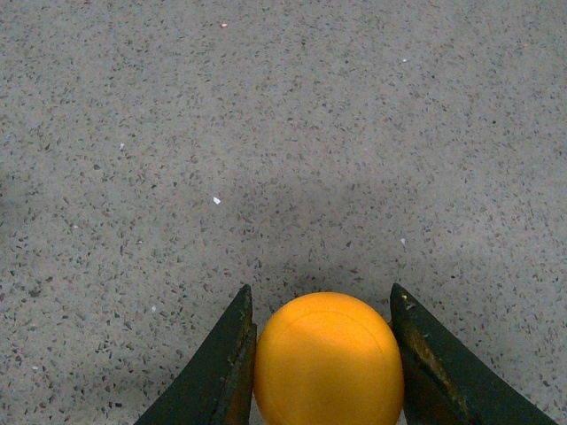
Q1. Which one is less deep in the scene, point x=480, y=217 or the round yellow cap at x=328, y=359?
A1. round yellow cap at x=328, y=359

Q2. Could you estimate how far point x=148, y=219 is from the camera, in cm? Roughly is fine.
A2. 17

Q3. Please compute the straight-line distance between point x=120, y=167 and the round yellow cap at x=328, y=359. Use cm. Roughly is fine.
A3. 15

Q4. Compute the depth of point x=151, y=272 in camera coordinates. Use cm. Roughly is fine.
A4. 16

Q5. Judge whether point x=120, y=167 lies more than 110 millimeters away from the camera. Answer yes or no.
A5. yes

